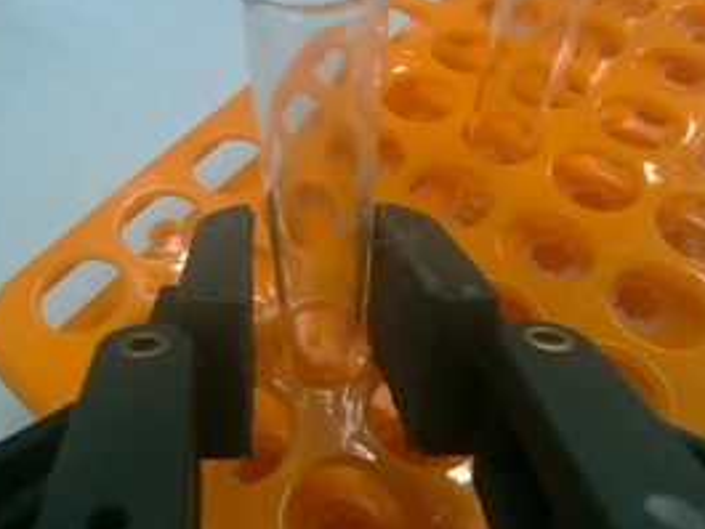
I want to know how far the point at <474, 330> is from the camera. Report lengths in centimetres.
7.5 cm
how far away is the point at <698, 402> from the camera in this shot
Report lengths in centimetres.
10.5 cm
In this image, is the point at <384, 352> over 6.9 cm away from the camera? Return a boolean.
true
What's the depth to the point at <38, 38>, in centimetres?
23.8 cm
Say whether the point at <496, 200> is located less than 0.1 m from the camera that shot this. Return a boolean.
false
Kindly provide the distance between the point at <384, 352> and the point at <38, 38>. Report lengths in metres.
0.236 m
